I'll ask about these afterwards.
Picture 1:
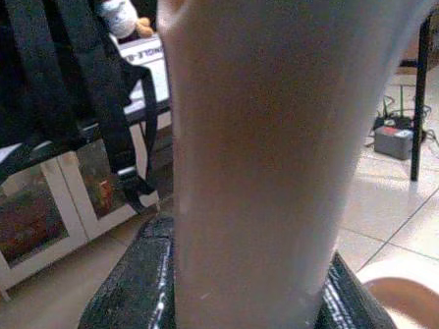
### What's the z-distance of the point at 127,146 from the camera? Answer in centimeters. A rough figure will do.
approx. 60 centimeters

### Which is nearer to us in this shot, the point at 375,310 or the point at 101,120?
the point at 375,310

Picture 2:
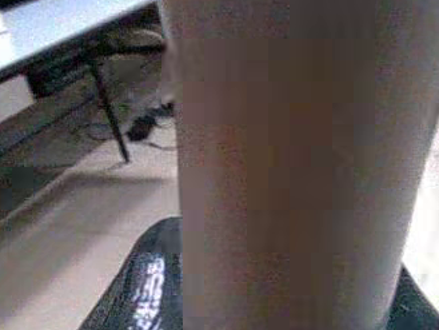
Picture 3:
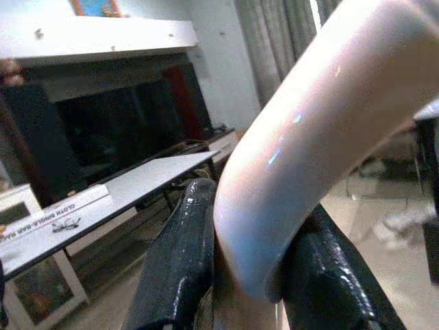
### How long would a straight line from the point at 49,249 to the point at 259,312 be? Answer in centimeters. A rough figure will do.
approx. 109 centimeters

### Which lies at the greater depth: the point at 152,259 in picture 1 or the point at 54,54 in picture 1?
the point at 54,54 in picture 1

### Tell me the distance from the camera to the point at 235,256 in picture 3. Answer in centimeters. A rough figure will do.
approx. 7 centimeters

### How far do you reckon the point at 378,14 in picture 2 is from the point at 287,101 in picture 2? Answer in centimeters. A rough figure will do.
approx. 1 centimeter

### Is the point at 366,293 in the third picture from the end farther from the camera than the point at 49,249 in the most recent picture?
no

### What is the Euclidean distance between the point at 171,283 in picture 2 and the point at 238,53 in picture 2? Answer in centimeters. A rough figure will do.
approx. 3 centimeters

